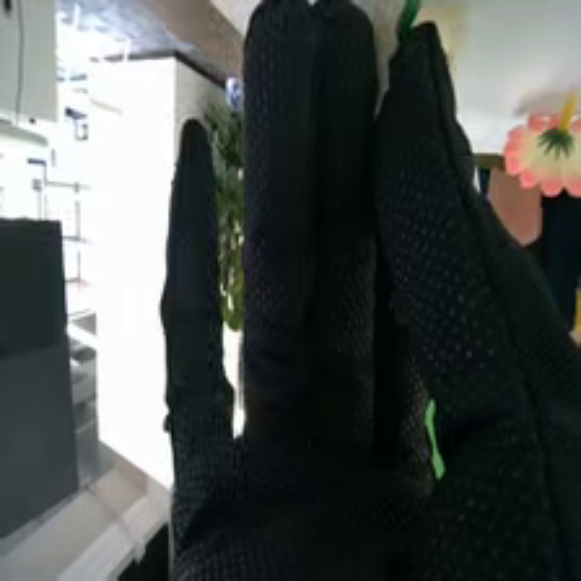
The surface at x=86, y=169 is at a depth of 279 centimeters.
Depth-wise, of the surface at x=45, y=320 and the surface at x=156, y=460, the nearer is the surface at x=45, y=320.
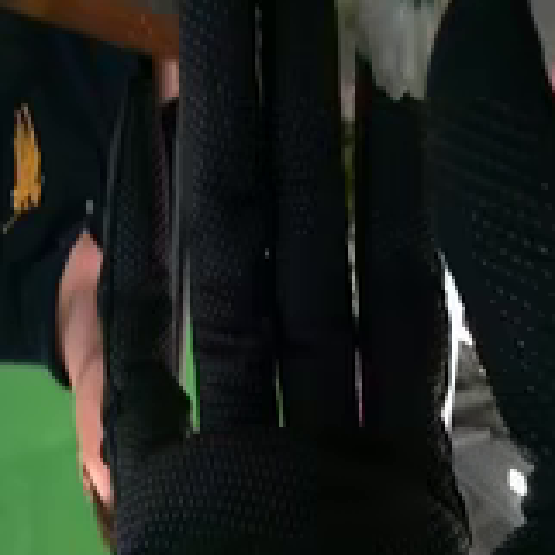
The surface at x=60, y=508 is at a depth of 129 centimeters.
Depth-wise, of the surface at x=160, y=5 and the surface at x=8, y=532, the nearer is the surface at x=160, y=5.
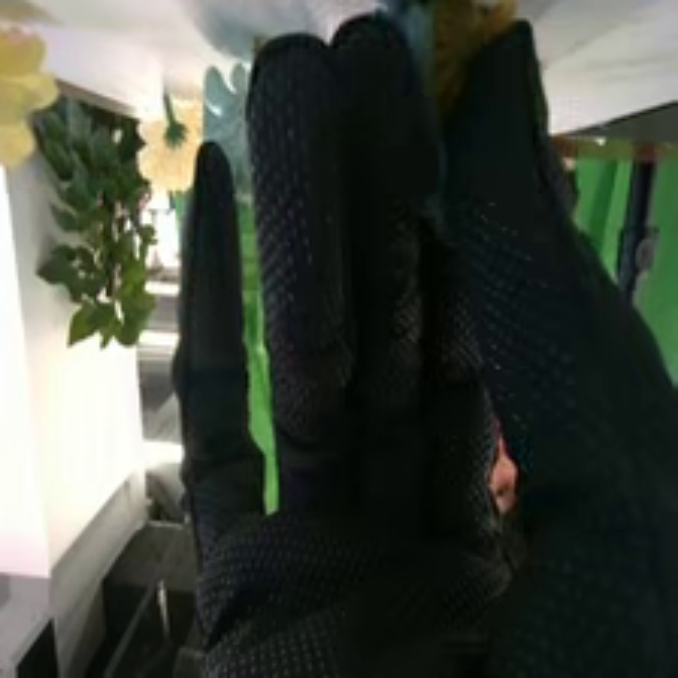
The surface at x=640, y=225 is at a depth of 38 centimeters.
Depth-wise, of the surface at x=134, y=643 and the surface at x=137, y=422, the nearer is the surface at x=134, y=643.
